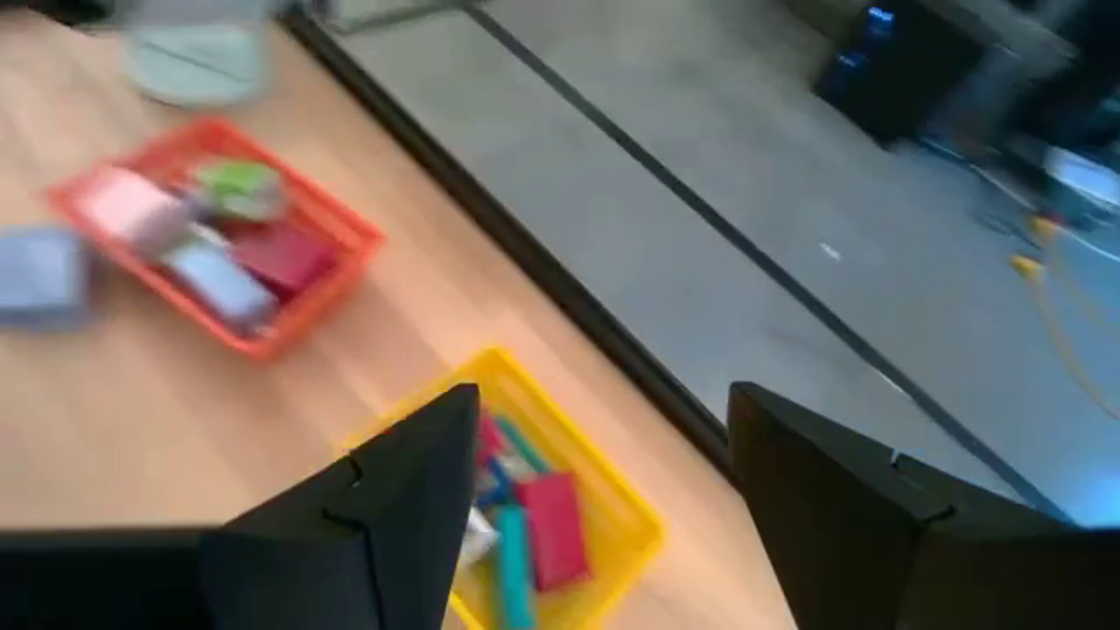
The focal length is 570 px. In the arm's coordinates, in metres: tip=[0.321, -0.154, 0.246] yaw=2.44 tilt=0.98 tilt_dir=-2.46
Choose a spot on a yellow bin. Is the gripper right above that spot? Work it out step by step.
Yellow bin: pixel (623, 534)
Spot straight below the gripper: (451, 594)
Gap right in the picture ~ 0.096 m
Gap up in the picture ~ 0.032 m
Picture right, in the arm's axes = (cos(yaw), sin(yaw)) = (cos(2.44), sin(2.44)) = (-0.764, 0.645)
Picture up, in the arm's axes = (-sin(yaw), cos(yaw)) = (-0.645, -0.764)
Move = gap right * picture right + gap up * picture up = 0.096 * (-0.764, 0.645) + 0.032 * (-0.645, -0.764) = (-0.094, 0.037) m
New position = tip + move = (0.321, -0.154) + (-0.094, 0.037) = (0.227, -0.117) m
Distance to move = sqrt((-0.094)**2 + 0.037**2) = 0.101 m
Lined up (within 0.02 m)? 0.101 >= 0.02, so no
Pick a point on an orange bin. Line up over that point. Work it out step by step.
Orange bin: pixel (207, 139)
Spot straight below the gripper: (451, 594)
Gap right in the picture ~ -0.199 m
Gap up in the picture ~ 0.265 m
Picture right, in the arm's axes = (cos(yaw), sin(yaw)) = (cos(2.44), sin(2.44)) = (-0.764, 0.645)
Picture up, in the arm's axes = (-sin(yaw), cos(yaw)) = (-0.645, -0.764)
Move = gap right * picture right + gap up * picture up = -0.199 * (-0.764, 0.645) + 0.265 * (-0.645, -0.764) = (-0.019, -0.331) m
New position = tip + move = (0.321, -0.154) + (-0.019, -0.331) = (0.302, -0.485) m
Distance to move = sqrt((-0.019)**2 + (-0.331)**2) = 0.332 m
Lined up before moving (within 0.02 m)? 0.332 >= 0.02, so no
